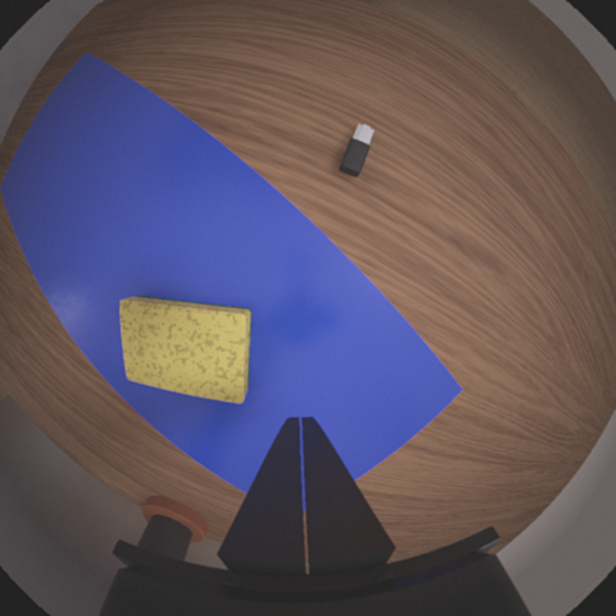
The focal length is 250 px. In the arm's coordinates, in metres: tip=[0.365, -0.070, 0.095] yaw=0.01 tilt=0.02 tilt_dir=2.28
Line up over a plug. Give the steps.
Plug: at (356, 151)
Where the gripper would land: (300, 368)
Gap right in the image ~ 0.040 m
Gap up in the image ~ 0.151 m
Image right, in the arm's axes = (cos(yaw), sin(yaw)) = (cos(0.01), sin(0.01)) = (1.000, 0.010)
Image up, in the arm's axes = (-sin(yaw), cos(yaw)) = (-0.010, 1.000)
Move = gap right * image right + gap up * image up = 0.040 * (1.000, 0.010) + 0.151 * (-0.010, 1.000) = (0.038, 0.151) m
New position = tip + move = (0.365, -0.070) + (0.038, 0.151) = (0.403, 0.081) m
Distance to move = sqrt(0.038**2 + 0.151**2) = 0.156 m
Lined up already (within 0.02 m)? 0.156 >= 0.02, so no
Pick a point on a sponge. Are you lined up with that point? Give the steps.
Sponge: at (187, 347)
Where the gripper would land: (300, 368)
Gap right in the image ~ -0.073 m
Gap up in the image ~ 0.025 m
Image right, in the arm's axes = (cos(yaw), sin(yaw)) = (cos(0.01), sin(0.01)) = (1.000, 0.010)
Image up, in the arm's axes = (-sin(yaw), cos(yaw)) = (-0.010, 1.000)
Move = gap right * image right + gap up * image up = -0.073 * (1.000, 0.010) + 0.025 * (-0.010, 1.000) = (-0.073, 0.024) m
New position = tip + move = (0.365, -0.070) + (-0.073, 0.024) = (0.292, -0.046) m
Distance to move = sqrt((-0.073)**2 + 0.024**2) = 0.077 m
Lined up (within 0.02 m)? 0.077 >= 0.02, so no
